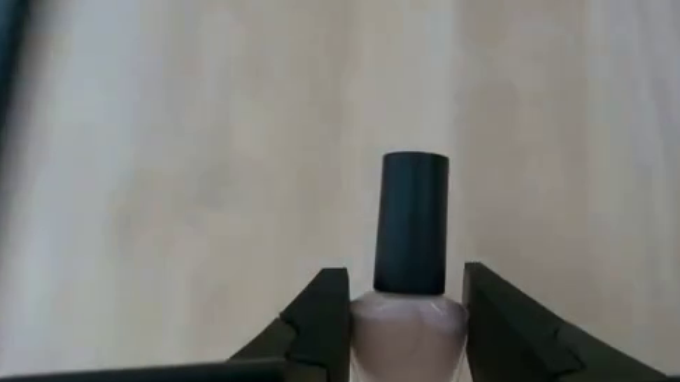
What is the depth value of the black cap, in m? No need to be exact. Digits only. 0.09
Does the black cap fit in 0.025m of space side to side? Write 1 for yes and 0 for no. 1
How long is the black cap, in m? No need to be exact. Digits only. 0.03
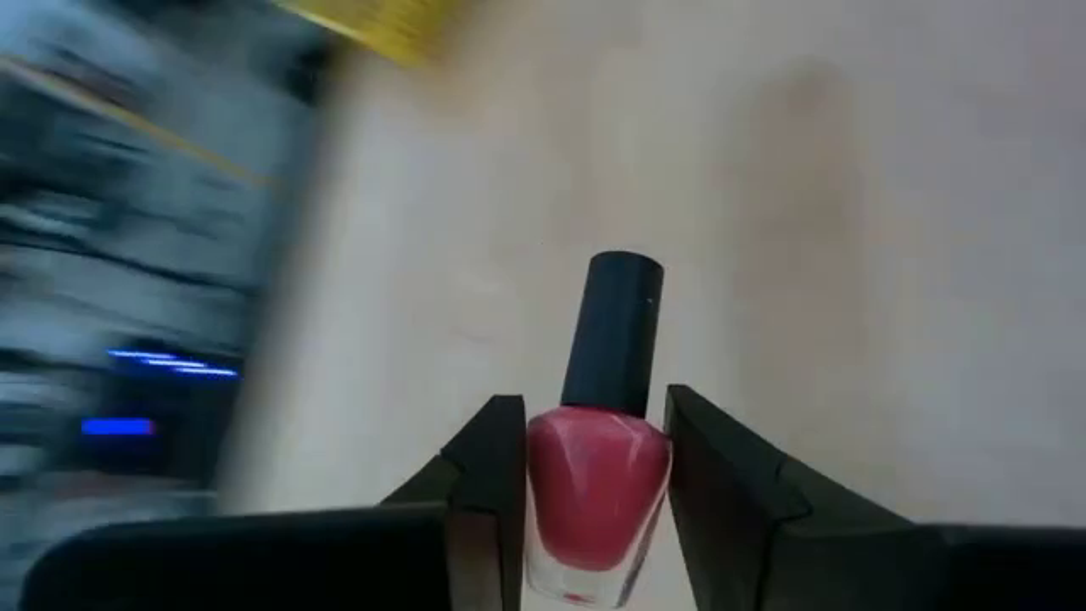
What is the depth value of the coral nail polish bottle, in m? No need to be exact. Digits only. 0.09
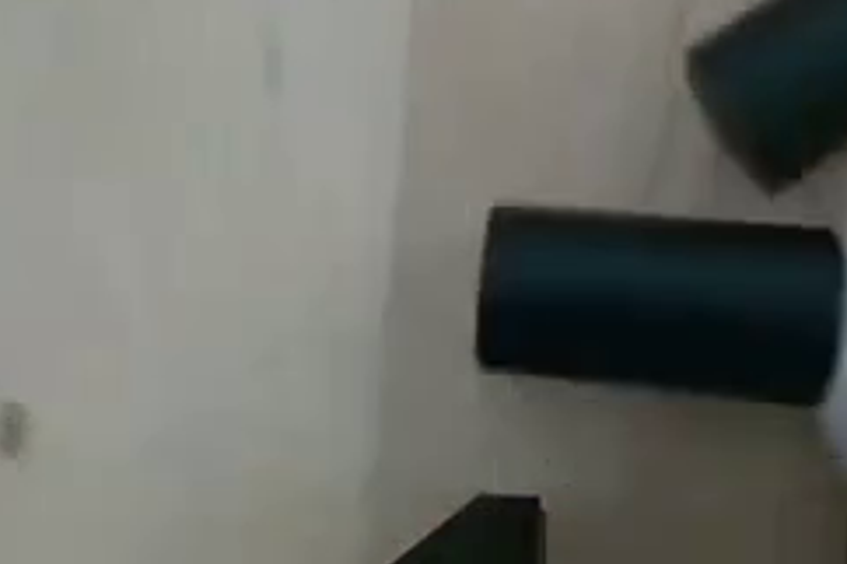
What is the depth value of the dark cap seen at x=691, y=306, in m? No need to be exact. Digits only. 0.09
